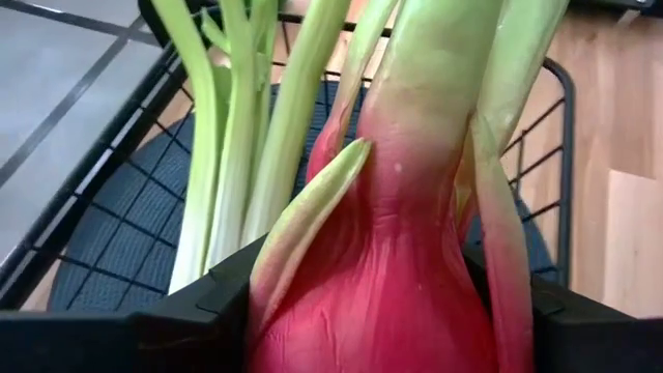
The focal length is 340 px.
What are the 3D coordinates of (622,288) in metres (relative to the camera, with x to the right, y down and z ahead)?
(0.205, 0.071, 0.236)

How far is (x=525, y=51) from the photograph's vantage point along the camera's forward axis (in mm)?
105

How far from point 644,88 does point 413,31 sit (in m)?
0.355

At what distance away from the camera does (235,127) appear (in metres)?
0.190

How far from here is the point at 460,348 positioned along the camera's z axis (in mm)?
64

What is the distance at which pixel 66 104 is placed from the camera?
1.577 meters

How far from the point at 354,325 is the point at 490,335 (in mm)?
28

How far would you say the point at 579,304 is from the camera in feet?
0.202

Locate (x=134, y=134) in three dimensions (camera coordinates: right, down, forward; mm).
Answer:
(-191, -53, 319)

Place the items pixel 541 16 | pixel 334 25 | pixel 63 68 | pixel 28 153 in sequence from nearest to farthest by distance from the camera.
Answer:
pixel 541 16
pixel 334 25
pixel 28 153
pixel 63 68

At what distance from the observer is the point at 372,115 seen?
0.082m

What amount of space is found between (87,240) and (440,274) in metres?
0.307

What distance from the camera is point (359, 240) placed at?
0.247 ft

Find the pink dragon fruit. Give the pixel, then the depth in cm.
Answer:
(404,260), 7.1 cm

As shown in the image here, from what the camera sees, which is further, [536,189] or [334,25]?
[536,189]

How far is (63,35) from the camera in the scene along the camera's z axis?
1.810m

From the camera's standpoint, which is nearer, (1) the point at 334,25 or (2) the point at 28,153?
(1) the point at 334,25

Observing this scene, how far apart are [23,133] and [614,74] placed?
2.078 m
